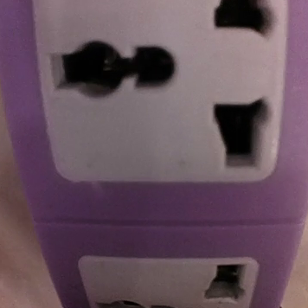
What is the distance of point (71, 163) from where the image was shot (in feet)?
0.160

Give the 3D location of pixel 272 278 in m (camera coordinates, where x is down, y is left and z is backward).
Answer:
(0.025, -0.023, -0.055)

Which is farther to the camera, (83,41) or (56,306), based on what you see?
(56,306)

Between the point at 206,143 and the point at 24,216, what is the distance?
0.235 ft

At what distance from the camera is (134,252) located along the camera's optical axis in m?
0.055

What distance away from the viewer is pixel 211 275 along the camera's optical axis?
0.055 meters

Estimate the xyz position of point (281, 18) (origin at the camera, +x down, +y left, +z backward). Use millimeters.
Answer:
(-19, -18, -38)

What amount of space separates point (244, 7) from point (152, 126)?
0.071ft

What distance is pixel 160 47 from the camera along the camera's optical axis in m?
0.041

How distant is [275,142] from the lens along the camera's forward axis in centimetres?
4.4

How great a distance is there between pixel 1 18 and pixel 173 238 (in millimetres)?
47

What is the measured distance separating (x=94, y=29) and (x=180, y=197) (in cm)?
2.9

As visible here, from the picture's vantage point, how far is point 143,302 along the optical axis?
60 mm

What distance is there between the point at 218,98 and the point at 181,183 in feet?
0.048

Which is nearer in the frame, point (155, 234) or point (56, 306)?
point (155, 234)

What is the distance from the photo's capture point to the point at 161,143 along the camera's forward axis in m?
0.046

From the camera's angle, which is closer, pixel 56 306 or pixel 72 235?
pixel 72 235

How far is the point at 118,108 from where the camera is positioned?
4.4 cm

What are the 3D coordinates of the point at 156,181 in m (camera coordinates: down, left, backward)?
(0.004, 0.000, -0.048)

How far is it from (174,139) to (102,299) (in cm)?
3.9

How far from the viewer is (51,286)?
0.105m
